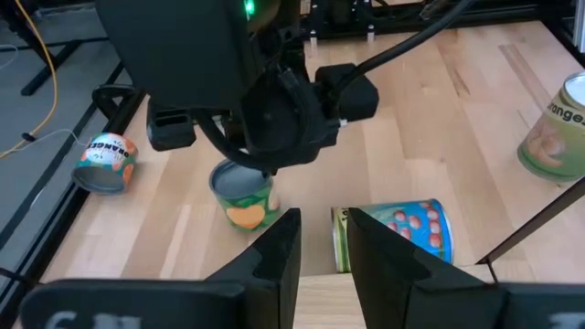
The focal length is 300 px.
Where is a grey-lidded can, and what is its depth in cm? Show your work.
Location: (240, 185)
Opposite edges: (221, 206), (272, 178)
Size in the image = sqrt((272 - 221)^2 + (206 - 178)^2) = 58 px
Physical size: about 5.9 cm
Depth = focal length * physical size / size in the image = 300 * 5.9 / 58 = 30.5 cm
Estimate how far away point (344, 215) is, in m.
0.269
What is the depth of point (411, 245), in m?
0.075
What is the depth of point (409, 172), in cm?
36.3
